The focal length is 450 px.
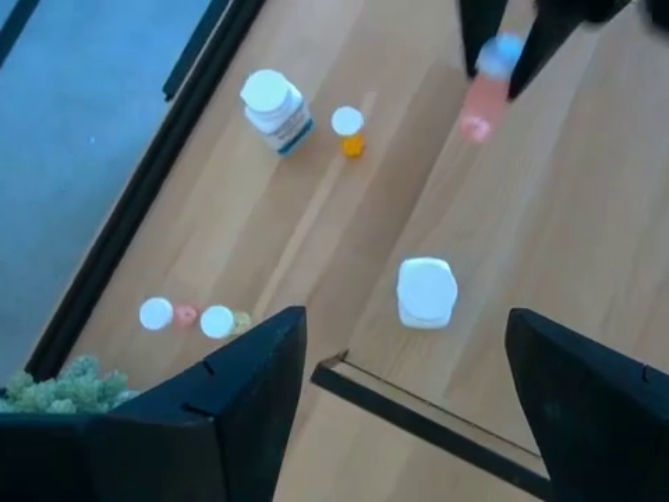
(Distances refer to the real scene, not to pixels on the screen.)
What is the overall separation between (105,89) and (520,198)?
147.4 centimetres

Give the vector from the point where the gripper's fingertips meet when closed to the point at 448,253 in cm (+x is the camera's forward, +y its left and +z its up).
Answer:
(27.3, -8.0, 1.8)

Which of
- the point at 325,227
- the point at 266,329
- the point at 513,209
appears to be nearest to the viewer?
the point at 266,329

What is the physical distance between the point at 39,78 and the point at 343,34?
4.764ft

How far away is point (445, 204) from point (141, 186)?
0.989ft

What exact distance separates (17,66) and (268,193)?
5.083 feet

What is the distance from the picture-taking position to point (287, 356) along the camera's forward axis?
90 millimetres

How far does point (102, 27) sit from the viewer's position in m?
1.513

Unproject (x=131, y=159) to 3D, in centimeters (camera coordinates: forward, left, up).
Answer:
(140.5, 60.9, 27.5)

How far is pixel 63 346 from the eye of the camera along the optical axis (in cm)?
45.3

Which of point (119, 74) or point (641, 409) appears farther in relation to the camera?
point (119, 74)

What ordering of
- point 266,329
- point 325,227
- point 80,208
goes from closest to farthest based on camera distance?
point 266,329
point 325,227
point 80,208

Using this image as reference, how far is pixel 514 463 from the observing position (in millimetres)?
225

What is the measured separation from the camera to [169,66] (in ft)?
4.740

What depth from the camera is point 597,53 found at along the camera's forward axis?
39.4 centimetres

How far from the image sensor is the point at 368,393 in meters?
0.240

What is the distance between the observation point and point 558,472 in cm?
8.0

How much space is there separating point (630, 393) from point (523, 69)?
0.678 ft

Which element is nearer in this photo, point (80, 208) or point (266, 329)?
point (266, 329)

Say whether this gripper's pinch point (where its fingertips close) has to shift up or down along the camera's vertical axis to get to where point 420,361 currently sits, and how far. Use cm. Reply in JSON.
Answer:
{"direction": "down", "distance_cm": 7.2}

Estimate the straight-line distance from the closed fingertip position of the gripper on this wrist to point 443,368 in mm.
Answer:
279

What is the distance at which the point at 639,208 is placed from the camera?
1.201 feet

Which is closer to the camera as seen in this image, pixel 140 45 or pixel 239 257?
pixel 239 257

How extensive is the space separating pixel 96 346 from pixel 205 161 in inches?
8.41

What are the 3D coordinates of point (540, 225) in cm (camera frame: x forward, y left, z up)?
(37.5, -17.7, 2.2)

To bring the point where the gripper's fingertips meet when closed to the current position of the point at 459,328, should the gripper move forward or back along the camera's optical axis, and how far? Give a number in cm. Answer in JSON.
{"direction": "forward", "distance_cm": 26.1}

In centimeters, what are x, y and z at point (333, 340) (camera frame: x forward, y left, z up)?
(42.8, 0.0, -8.5)
